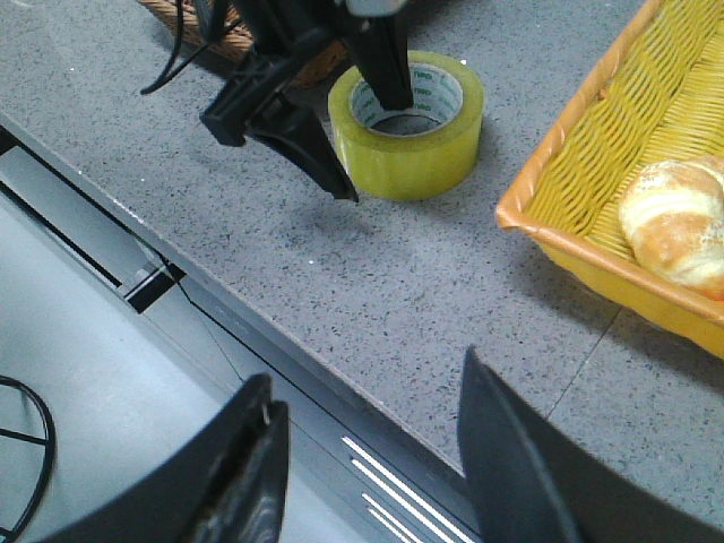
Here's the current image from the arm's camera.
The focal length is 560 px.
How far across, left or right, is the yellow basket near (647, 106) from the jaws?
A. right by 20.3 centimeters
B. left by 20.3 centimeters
A
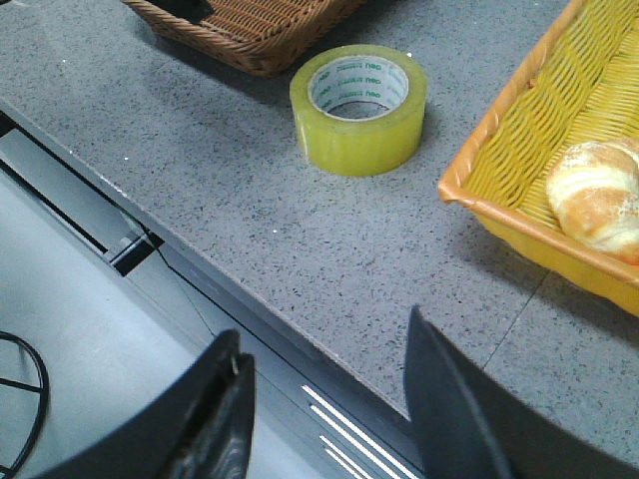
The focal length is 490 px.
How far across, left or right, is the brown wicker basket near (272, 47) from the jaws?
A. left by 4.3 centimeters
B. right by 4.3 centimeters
A
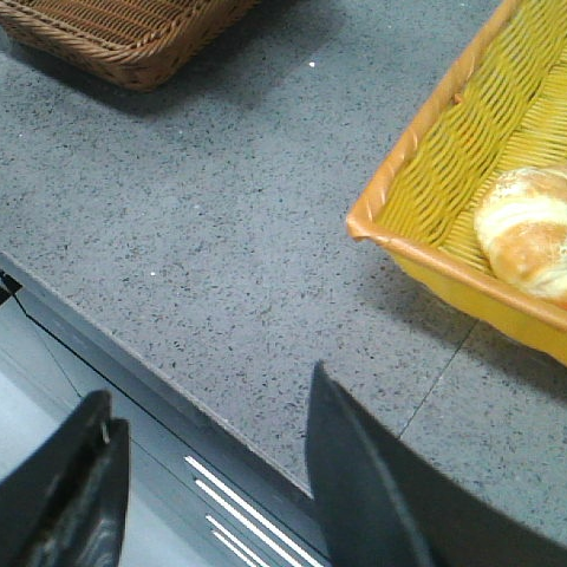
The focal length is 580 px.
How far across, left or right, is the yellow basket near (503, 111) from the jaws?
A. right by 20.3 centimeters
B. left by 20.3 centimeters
A
